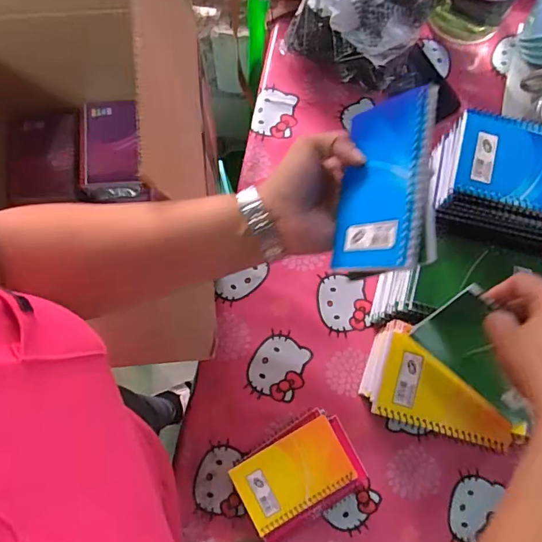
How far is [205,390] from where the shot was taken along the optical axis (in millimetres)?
594

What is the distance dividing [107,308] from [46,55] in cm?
40.9

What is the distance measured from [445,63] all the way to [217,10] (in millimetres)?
496

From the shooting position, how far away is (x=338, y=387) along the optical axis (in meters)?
0.60

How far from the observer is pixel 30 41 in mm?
565

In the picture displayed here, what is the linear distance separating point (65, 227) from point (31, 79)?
1.289 ft

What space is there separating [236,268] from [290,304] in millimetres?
257

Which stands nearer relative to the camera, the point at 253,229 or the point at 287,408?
the point at 253,229

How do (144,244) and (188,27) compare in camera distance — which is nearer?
(144,244)

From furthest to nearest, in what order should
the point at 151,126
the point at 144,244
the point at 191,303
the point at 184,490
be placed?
the point at 151,126 > the point at 184,490 > the point at 191,303 > the point at 144,244

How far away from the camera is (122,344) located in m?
0.49

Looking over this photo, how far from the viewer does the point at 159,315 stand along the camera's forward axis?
495 mm

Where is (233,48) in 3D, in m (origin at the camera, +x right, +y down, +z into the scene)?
(-0.081, -0.480, 0.988)

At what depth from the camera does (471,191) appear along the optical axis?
0.43 metres

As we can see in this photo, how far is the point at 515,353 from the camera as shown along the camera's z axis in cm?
31.5

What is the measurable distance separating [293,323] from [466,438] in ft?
0.82

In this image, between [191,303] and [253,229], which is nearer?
[253,229]

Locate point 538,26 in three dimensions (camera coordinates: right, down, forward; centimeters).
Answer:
(36.7, -33.5, 62.1)

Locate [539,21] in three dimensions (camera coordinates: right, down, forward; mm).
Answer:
(368, -341, 620)

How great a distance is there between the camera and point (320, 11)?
0.60m

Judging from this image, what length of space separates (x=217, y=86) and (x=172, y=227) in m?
0.85

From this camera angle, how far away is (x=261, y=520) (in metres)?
0.53

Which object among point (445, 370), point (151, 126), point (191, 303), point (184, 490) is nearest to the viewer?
point (445, 370)
